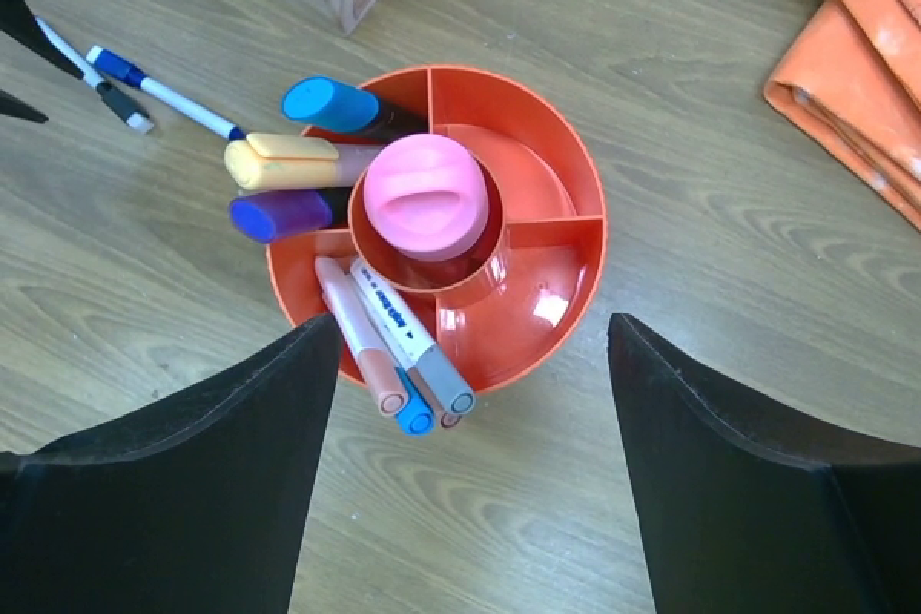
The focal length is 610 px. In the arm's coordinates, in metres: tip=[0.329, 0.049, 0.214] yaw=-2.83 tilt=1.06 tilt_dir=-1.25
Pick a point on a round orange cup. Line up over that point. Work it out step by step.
Round orange cup: at (507, 310)
Spot straight below the gripper: (495, 347)
Offset right in the image: about 0.008 m
Offset up in the image: about 0.021 m
Image right, in the arm's axes = (cos(yaw), sin(yaw)) = (cos(-2.83), sin(-2.83)) = (-0.952, -0.307)
Image up, in the arm's axes = (-sin(yaw), cos(yaw)) = (0.307, -0.952)
Move = offset right * image right + offset up * image up = 0.008 * (-0.952, -0.307) + 0.021 * (0.307, -0.952) = (-0.001, -0.022) m
Target = tip + move = (0.329, 0.049) + (-0.001, -0.022) = (0.328, 0.027) m
Length of the move = sqrt((-0.001)^2 + (-0.022)^2) = 0.022 m
Lined up before the move (within 0.02 m)? 0.022 >= 0.02, so no
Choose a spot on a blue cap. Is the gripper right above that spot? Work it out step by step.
Blue cap: at (326, 103)
Spot straight below the gripper: (495, 347)
Offset right in the image: about -0.059 m
Offset up in the image: about 0.090 m
Image right, in the arm's axes = (cos(yaw), sin(yaw)) = (cos(-2.83), sin(-2.83)) = (-0.952, -0.307)
Image up, in the arm's axes = (-sin(yaw), cos(yaw)) = (0.307, -0.952)
Move = offset right * image right + offset up * image up = -0.059 * (-0.952, -0.307) + 0.090 * (0.307, -0.952) = (0.084, -0.068) m
Target = tip + move = (0.329, 0.049) + (0.084, -0.068) = (0.413, -0.019) m
Length of the move = sqrt(0.084^2 + (-0.068)^2) = 0.108 m
Lined up (within 0.02 m)? 0.108 >= 0.02, so no
